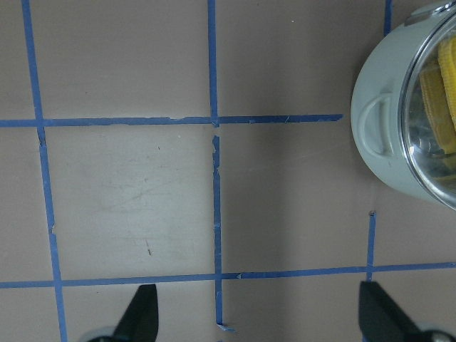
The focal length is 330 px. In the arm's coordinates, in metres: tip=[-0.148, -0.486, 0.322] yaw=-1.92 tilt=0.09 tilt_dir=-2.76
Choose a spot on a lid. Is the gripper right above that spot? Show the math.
Lid: pixel (428, 117)
Where the gripper would land: (224, 173)
Offset right in the image ≈ 0.283 m
Offset up in the image ≈ 0.076 m
Image right, in the arm's axes = (cos(yaw), sin(yaw)) = (cos(-1.92), sin(-1.92)) = (-0.342, -0.940)
Image up, in the arm's axes = (-sin(yaw), cos(yaw)) = (0.940, -0.342)
Move = offset right * image right + offset up * image up = 0.283 * (-0.342, -0.940) + 0.076 * (0.940, -0.342) = (-0.025, -0.292) m
Goal = tip + move = (-0.148, -0.486) + (-0.025, -0.292) = (-0.173, -0.778) m
Length of the move = sqrt((-0.025)^2 + (-0.292)^2) = 0.293 m
Lined up (within 0.02 m)? 0.293 >= 0.02, so no
